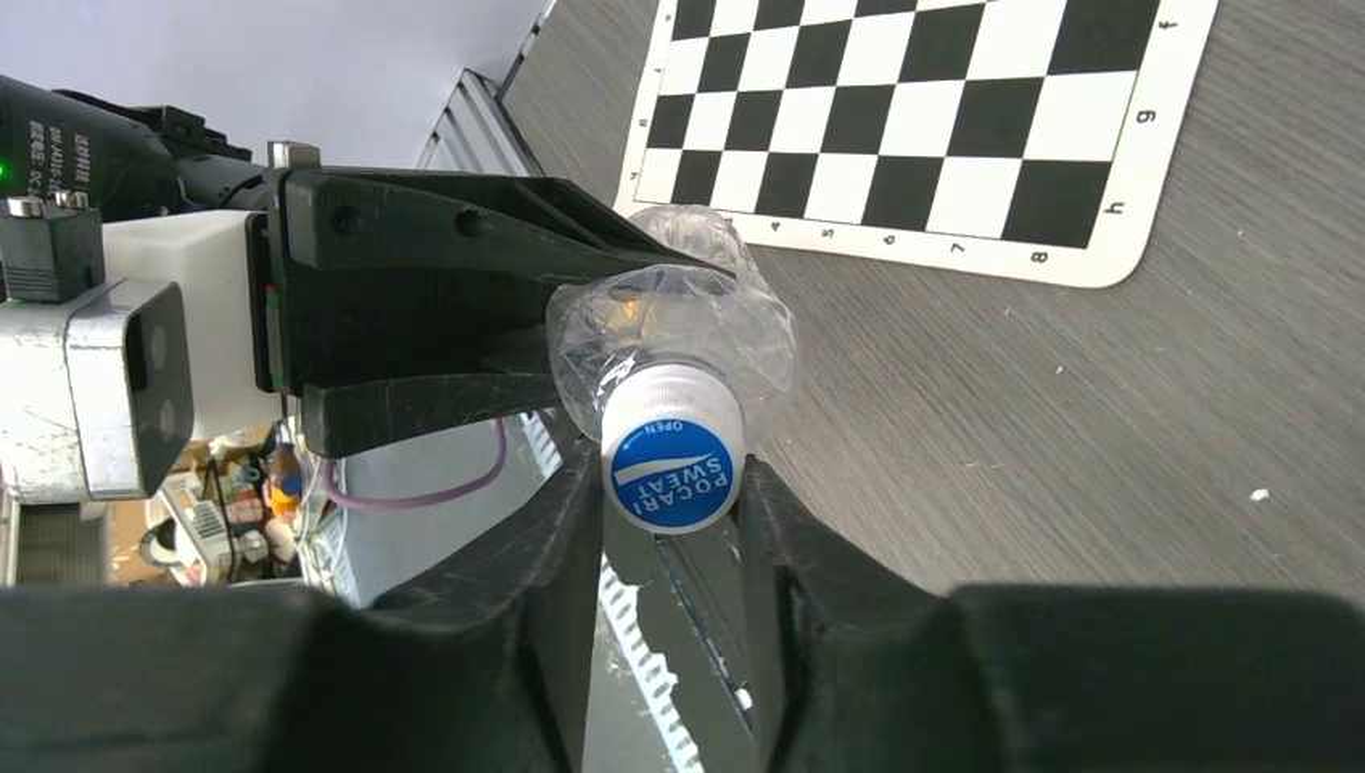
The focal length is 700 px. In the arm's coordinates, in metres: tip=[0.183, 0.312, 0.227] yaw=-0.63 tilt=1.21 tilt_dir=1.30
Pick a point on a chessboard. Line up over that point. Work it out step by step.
Chessboard: at (926, 132)
Spot straight below the gripper: (1009, 492)
Offset right in the image ~ -0.022 m
Offset up in the image ~ 0.176 m
Image right, in the arm's axes = (cos(yaw), sin(yaw)) = (cos(-0.63), sin(-0.63)) = (0.808, -0.589)
Image up, in the arm's axes = (-sin(yaw), cos(yaw)) = (0.589, 0.808)
Move = offset right * image right + offset up * image up = -0.022 * (0.808, -0.589) + 0.176 * (0.589, 0.808) = (0.086, 0.155) m
Goal = tip + move = (0.183, 0.312) + (0.086, 0.155) = (0.269, 0.467) m
Distance to move = sqrt(0.086**2 + 0.155**2) = 0.177 m
Lined up already (within 0.02 m)? 0.177 >= 0.02, so no
